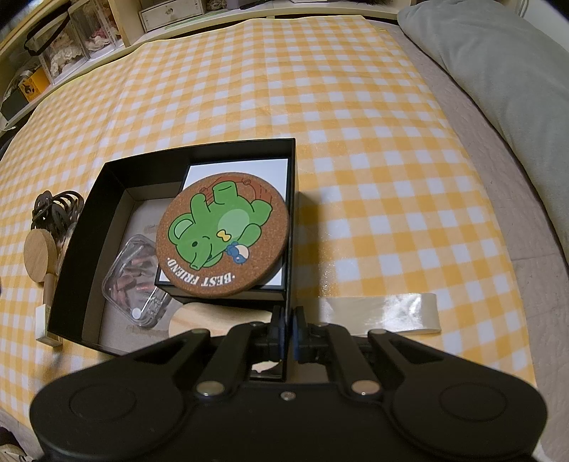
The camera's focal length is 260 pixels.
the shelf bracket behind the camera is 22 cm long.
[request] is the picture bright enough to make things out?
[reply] yes, it's well lit
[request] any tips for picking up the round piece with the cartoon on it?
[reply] grip it by its rim so you don't scuff the printed picture.
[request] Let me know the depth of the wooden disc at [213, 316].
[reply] Around 18.1 cm
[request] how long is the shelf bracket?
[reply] the shelf bracket is 22 cm long.
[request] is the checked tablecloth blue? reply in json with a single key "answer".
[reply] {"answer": "no"}
